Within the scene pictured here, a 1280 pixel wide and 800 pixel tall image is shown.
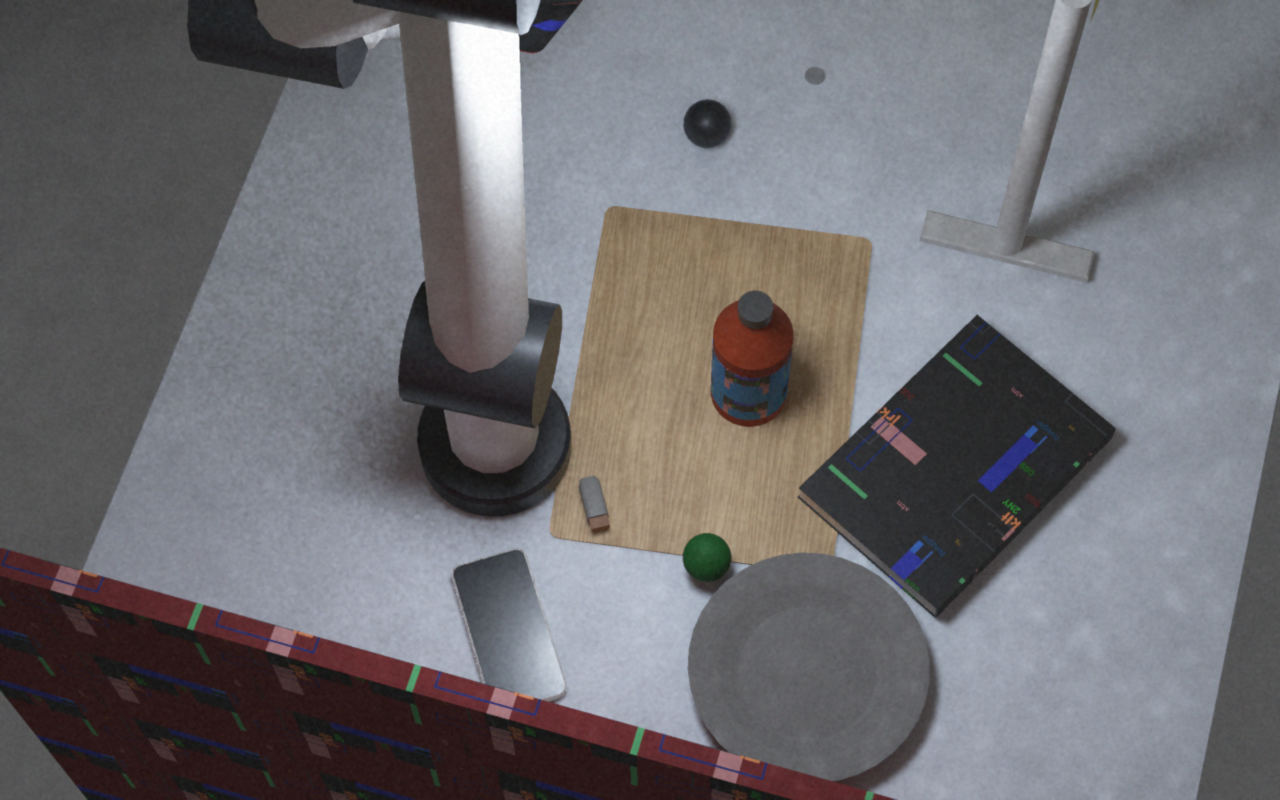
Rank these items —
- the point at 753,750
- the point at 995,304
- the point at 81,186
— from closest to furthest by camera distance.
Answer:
1. the point at 753,750
2. the point at 995,304
3. the point at 81,186

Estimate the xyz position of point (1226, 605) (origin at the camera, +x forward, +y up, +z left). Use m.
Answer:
(2.093, -0.180, -0.512)

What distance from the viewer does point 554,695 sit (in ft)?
6.741

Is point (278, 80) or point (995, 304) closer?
point (995, 304)

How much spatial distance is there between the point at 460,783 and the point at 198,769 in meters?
0.329

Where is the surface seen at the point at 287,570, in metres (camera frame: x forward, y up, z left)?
(2.114, -0.150, 0.311)

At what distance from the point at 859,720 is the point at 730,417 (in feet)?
0.986

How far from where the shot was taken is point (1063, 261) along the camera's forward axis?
222.5cm

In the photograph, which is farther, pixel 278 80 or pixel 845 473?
pixel 278 80

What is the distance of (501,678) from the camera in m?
2.061

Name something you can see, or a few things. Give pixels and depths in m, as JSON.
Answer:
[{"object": "phone", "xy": [508, 625], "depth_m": 2.082}, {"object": "plug", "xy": [594, 504], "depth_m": 2.118}]

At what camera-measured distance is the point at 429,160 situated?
170.8 centimetres

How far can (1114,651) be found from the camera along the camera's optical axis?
2.076 meters

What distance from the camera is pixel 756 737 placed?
2.035 m

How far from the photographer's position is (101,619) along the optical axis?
68.25 inches

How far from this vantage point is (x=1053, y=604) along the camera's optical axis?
6.873 feet

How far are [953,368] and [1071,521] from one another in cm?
17.3

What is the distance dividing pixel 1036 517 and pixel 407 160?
683 millimetres
